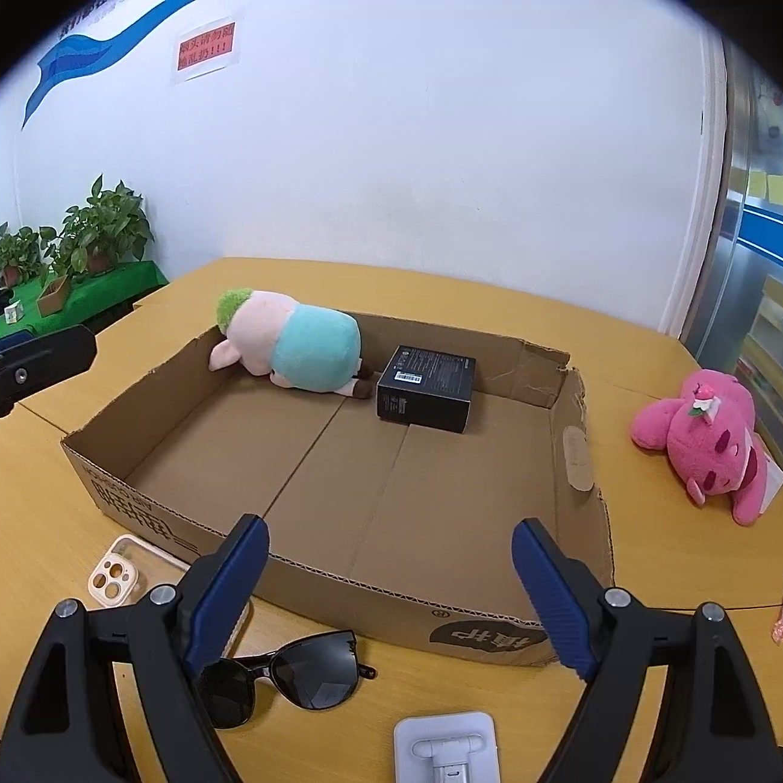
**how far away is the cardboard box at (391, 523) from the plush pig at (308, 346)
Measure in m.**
0.213 meters

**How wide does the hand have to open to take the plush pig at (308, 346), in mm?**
100 millimeters

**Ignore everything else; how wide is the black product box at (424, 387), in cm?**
10.0 centimeters

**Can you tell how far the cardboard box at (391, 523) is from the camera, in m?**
0.308 meters

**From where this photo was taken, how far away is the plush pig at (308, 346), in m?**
0.398 meters

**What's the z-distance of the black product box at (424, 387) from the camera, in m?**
0.389 meters

